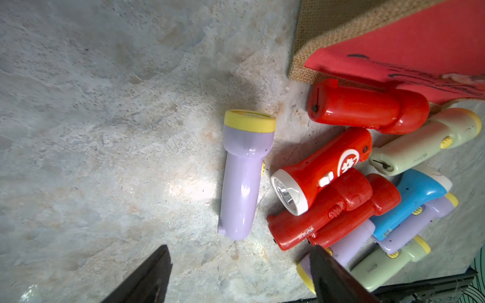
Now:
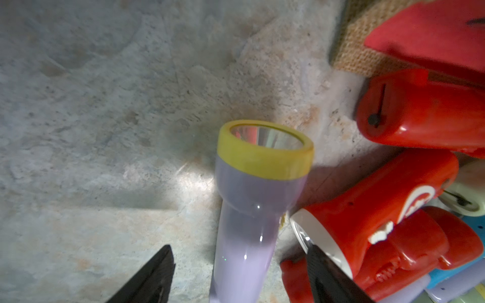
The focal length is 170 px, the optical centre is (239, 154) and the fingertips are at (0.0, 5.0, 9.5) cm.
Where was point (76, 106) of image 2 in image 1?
[144, 100]
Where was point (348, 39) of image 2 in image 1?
[294, 63]
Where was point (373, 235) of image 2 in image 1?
[321, 180]
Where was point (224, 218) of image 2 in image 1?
[227, 166]
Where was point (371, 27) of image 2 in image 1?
[305, 57]
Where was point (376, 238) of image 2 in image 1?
[323, 182]
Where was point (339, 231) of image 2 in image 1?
[301, 178]
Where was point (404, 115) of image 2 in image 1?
[327, 103]
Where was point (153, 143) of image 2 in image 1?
[184, 123]
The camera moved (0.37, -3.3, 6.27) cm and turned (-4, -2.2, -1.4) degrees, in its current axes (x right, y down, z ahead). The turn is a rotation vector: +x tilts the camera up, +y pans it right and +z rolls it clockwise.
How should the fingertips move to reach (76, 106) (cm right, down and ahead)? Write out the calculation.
Match in image 1: (144, 100)
Lens distortion: small
Without the rotation = (144, 100) rotated by (4, 2.2, 1.4) degrees = (152, 86)
Shift in x = 152 - 76 = 76 px
Pixels from centre = 152 - 239 = -87 px
Depth = (focal length * move right - pixels from centre * move ahead) / shift = (170 * 0.37 - (-87) * 6.27) / 76 = (62.9 - (-545.49)) / 76 = 608.39 / 76 = 8.0 cm
Right of the camera ~ -7.7 cm
Down from the camera ~ -2.1 cm
Offset = (right, down, depth) - fingertips = (-7.7, -2.1, 8.0) - (0.0, 5.0, 9.5) = (-7.7, -7.1, -1.5) cm
Between the fingers? no
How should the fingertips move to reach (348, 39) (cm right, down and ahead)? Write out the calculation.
Match in image 1: (294, 63)
Lens distortion: small
Without the rotation = (294, 63) rotated by (4, 2.2, 1.4) degrees = (306, 47)
Shift in x = 306 - 348 = -42 px
Pixels from centre = 306 - 239 = 67 px
Depth = (focal length * move right - pixels from centre * move ahead) / shift = (170 * 0.37 - 67 * 6.27) / (-42) = (62.9 - 420.09) / (-42) = -357.19 / (-42) = 8.5 cm
Right of the camera ~ 5.5 cm
Down from the camera ~ -5.4 cm
Offset = (right, down, depth) - fingertips = (5.5, -5.4, 8.5) - (0.0, 5.0, 9.5) = (5.5, -10.4, -1.0) cm
Between the fingers? no
